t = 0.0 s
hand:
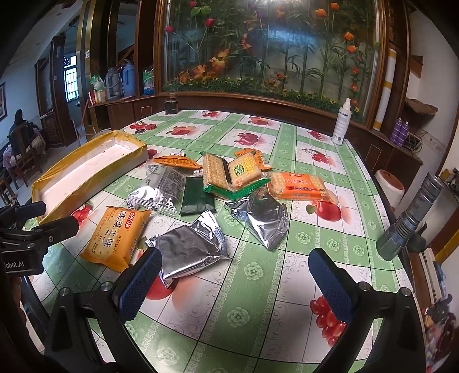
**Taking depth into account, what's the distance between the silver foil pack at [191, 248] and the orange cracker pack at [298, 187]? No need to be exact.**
That's roughly 0.20 m.

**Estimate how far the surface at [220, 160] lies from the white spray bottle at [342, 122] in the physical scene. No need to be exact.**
Close to 0.45 m.

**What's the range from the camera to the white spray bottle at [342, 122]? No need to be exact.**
Roughly 0.47 m from the viewpoint.

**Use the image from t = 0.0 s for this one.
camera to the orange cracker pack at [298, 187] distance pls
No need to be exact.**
The camera is 0.28 m from the orange cracker pack at [298, 187].

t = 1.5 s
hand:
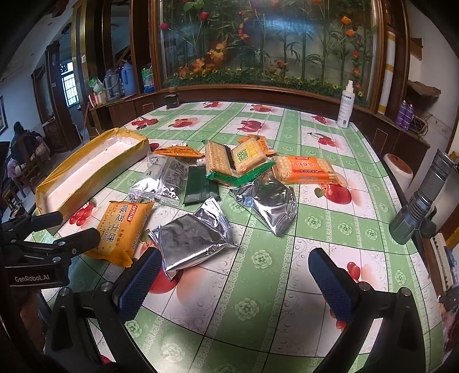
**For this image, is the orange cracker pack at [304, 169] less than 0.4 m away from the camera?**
yep

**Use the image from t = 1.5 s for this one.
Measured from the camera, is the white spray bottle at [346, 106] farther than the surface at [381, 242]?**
yep

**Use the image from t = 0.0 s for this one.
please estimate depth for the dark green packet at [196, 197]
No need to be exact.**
I'd estimate 0.26 m.

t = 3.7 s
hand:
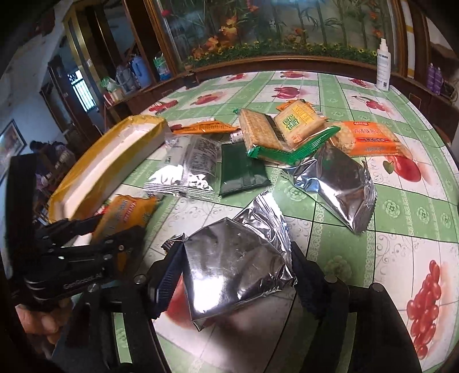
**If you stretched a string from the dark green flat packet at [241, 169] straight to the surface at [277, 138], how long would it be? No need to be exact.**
Estimated: 0.05 m.

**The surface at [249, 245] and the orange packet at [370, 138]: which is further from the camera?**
The orange packet at [370, 138] is the farther one.

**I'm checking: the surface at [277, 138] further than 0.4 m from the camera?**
nope

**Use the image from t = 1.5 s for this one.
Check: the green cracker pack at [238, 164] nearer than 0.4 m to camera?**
yep

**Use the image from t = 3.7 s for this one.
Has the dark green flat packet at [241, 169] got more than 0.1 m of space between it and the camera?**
yep

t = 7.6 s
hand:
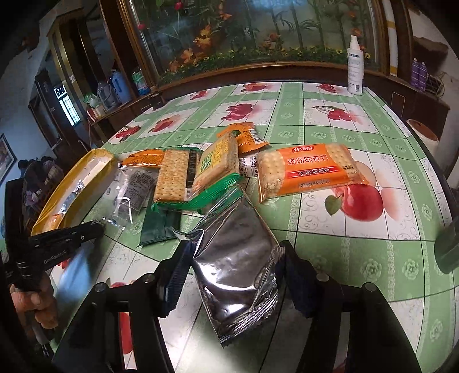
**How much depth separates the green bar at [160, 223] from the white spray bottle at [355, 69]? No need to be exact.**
It's 0.10 m farther away.

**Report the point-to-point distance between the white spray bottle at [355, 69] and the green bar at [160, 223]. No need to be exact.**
I get 0.53 m.

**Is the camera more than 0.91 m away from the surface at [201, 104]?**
nope

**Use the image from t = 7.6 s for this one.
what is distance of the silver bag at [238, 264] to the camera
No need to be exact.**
Close to 0.10 m.

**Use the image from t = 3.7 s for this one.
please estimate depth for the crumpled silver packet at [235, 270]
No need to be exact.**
Depth: 0.10 m.

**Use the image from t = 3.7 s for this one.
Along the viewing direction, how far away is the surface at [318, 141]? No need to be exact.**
Roughly 0.15 m from the viewpoint.

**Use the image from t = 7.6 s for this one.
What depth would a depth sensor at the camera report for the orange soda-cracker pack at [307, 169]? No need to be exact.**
Looks like 0.16 m.

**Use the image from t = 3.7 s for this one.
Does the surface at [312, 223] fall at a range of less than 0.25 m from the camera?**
yep

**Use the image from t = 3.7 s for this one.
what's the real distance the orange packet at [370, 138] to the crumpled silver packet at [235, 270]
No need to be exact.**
That's roughly 0.21 m.

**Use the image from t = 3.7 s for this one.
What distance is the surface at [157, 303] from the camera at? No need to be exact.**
It's roughly 0.06 m from the lens.

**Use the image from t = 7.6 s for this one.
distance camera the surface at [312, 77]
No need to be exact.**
That's 0.84 m.

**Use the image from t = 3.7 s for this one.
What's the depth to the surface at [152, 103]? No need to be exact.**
The camera is 1.30 m from the surface at [152, 103].

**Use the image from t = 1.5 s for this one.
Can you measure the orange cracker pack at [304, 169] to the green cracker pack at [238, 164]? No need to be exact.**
I get 0.11 m.

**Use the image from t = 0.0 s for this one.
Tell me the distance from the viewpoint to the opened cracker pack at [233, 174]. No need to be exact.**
The opened cracker pack at [233, 174] sits about 0.29 m away.

